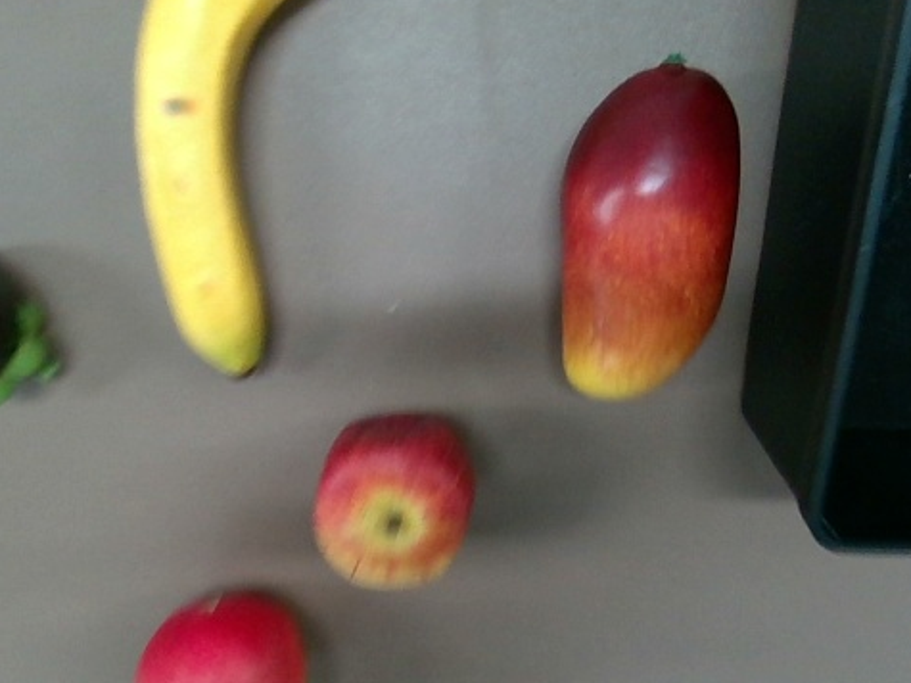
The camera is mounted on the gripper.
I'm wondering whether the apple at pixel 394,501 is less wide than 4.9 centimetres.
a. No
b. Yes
a. No
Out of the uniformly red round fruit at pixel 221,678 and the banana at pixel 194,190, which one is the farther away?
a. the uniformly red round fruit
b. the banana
a. the uniformly red round fruit
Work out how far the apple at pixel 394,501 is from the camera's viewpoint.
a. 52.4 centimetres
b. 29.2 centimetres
b. 29.2 centimetres
